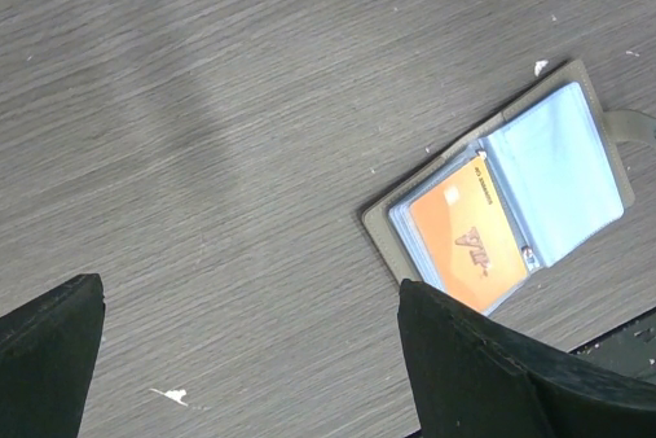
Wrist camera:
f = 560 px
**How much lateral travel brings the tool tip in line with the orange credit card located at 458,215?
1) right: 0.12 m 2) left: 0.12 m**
1) right: 0.12 m

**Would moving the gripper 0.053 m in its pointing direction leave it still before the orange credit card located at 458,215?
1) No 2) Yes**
2) Yes

